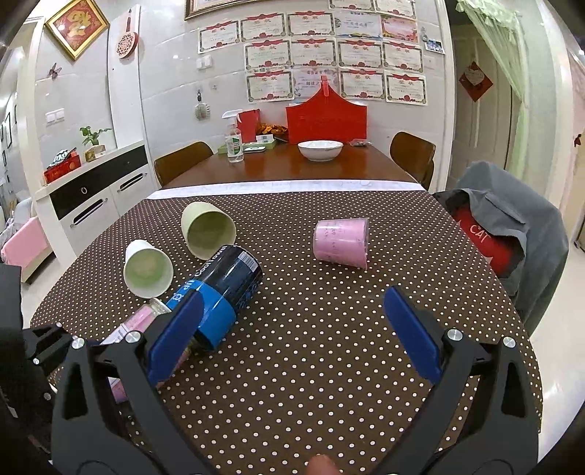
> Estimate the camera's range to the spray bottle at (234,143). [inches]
Its depth is about 32.9 inches.
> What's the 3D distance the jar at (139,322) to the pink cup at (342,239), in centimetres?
That's roughly 24.0 centimetres.
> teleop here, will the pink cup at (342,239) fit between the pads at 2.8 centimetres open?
No.
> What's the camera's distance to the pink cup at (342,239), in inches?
10.8 inches.
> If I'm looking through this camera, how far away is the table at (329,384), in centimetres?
Somewhere near 16.4 centimetres.
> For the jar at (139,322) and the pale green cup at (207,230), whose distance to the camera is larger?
The pale green cup is deeper.
